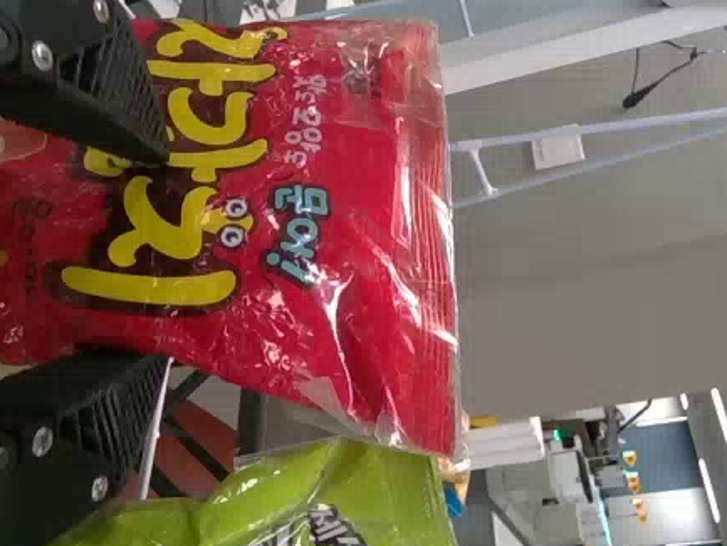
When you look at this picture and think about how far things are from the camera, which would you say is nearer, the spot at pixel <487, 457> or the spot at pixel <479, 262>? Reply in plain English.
Between the spot at pixel <487, 457> and the spot at pixel <479, 262>, the one closer to the camera is the spot at pixel <479, 262>.

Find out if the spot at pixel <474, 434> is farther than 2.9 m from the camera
Nope.

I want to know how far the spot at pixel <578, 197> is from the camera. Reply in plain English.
The range from the camera to the spot at pixel <578, 197> is 1.47 m.

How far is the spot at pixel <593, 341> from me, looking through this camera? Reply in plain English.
The camera sees the spot at pixel <593, 341> at a depth of 1.63 m.

